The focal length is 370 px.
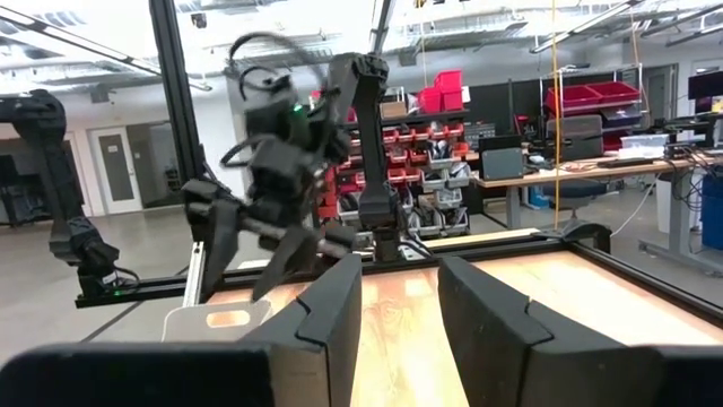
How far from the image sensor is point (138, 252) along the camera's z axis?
368.0cm

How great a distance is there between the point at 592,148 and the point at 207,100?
4556 millimetres

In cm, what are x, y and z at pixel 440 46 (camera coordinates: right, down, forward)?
(101.1, -208.2, 483.5)

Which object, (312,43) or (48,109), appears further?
(312,43)

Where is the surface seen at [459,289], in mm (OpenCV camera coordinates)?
(23, 20, 86)

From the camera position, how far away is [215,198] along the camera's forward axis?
365 millimetres

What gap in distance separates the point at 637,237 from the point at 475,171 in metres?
1.699

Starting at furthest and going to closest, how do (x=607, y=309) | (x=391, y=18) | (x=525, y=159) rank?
(x=391, y=18), (x=525, y=159), (x=607, y=309)

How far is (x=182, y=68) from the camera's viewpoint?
68.5cm

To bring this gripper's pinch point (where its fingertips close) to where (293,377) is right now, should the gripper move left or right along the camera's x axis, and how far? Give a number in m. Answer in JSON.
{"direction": "left", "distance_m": 0.018}

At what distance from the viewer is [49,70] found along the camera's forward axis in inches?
187.97

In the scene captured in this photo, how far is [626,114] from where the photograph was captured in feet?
12.377

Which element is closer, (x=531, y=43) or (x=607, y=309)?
(x=607, y=309)

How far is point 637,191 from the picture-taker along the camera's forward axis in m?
4.227

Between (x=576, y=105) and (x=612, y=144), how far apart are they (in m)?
0.683

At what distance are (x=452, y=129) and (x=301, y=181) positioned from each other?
2.020m

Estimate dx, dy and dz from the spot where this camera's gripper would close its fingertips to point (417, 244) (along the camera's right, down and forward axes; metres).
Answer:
(0.103, 0.069, 0.671)

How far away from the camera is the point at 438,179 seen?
224.7 centimetres

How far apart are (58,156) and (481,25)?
5.019 metres

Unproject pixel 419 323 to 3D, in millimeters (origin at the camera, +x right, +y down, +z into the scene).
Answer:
(79, 172, 520)

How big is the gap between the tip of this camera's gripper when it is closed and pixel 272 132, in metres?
0.317

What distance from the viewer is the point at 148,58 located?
4787 millimetres

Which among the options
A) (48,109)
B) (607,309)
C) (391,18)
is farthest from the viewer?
(391,18)

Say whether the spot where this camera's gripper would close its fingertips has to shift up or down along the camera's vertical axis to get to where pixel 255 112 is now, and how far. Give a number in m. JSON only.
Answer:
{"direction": "up", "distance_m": 0.114}

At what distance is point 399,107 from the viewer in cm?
229.9

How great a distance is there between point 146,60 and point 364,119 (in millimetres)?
5306
